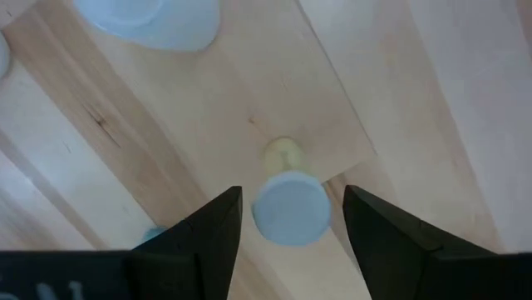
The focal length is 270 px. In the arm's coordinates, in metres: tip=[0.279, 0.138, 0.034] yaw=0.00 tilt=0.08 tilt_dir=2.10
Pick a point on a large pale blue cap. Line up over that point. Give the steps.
Large pale blue cap: at (293, 203)
Going straight down, the gripper lands at: (294, 200)
Gap right in the picture ≈ -0.002 m
Gap up in the picture ≈ 0.007 m
Picture right, in the arm's axes = (cos(yaw), sin(yaw)) = (cos(0.00), sin(0.00)) = (1.000, 0.000)
Picture up, in the arm's axes = (-sin(yaw), cos(yaw)) = (0.000, 1.000)
Move = gap right × picture right + gap up × picture up = -0.002 × (1.000, 0.000) + 0.007 × (0.000, 1.000) = (-0.002, 0.007) m
New position = tip + move = (0.279, 0.138) + (-0.002, 0.007) = (0.277, 0.145) m
Distance to move = √((-0.002)² + 0.007²) = 0.007 m
Lined up already (within 0.02 m)? 0.007 < 0.02, so yes
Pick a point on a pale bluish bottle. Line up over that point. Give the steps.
Pale bluish bottle: at (174, 25)
Going straight down, the gripper lands at: (294, 200)
Gap right in the picture ≈ -0.041 m
Gap up in the picture ≈ 0.064 m
Picture right, in the arm's axes = (cos(yaw), sin(yaw)) = (cos(0.00), sin(0.00)) = (1.000, 0.000)
Picture up, in the arm's axes = (-sin(yaw), cos(yaw)) = (0.000, 1.000)
Move = gap right × picture right + gap up × picture up = -0.041 × (1.000, 0.000) + 0.064 × (0.000, 1.000) = (-0.041, 0.064) m
New position = tip + move = (0.279, 0.138) + (-0.041, 0.064) = (0.238, 0.202) m
Distance to move = √((-0.041)² + 0.064²) = 0.076 m
Lined up already (within 0.02 m)? 0.076 ≥ 0.02, so no
